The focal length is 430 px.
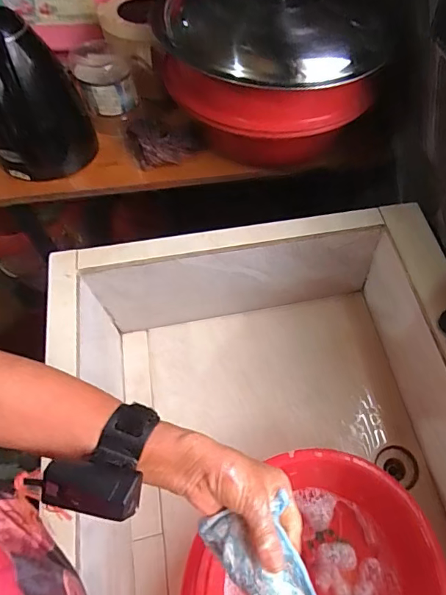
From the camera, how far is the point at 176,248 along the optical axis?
0.64 metres

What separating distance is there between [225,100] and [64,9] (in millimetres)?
379

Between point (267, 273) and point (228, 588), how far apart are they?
17.41 inches

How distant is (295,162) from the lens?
75.2 centimetres

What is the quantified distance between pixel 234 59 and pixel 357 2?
0.819 ft

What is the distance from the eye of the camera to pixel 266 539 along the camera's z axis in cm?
34.6

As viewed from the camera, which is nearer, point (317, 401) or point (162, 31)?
point (162, 31)

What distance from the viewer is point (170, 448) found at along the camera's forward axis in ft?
1.25

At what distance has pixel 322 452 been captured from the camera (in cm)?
55.8

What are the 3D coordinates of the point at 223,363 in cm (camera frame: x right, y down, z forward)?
(1.3, 11.2, 73.5)

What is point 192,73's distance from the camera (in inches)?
25.45

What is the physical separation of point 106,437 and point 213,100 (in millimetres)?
499

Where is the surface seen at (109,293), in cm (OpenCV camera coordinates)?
(-15.5, -0.5, 69.5)

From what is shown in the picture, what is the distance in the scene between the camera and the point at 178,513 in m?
0.63

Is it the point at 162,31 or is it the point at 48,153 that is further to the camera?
the point at 48,153

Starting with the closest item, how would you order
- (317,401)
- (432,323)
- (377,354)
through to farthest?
(432,323), (317,401), (377,354)

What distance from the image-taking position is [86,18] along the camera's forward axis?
0.83 m

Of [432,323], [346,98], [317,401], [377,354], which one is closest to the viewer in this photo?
[432,323]

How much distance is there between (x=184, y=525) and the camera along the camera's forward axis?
0.62 m

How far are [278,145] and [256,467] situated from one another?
0.53 metres

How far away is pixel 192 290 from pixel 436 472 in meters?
0.48

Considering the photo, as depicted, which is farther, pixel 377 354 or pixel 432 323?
pixel 377 354

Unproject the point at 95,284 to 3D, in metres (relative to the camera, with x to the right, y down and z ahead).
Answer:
(-0.167, -0.017, 0.668)
